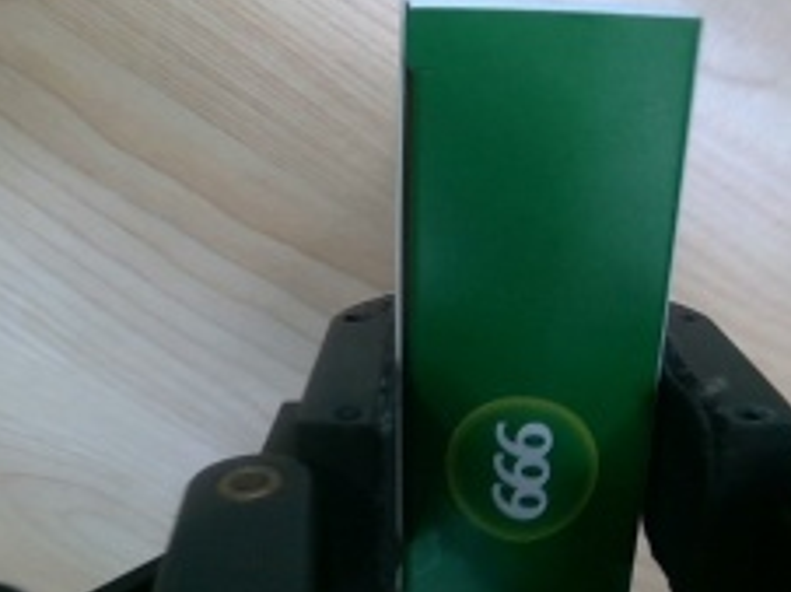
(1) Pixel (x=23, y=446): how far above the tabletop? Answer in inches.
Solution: ~0.0 inches.
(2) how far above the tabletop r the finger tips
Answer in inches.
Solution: ~4.3 inches.
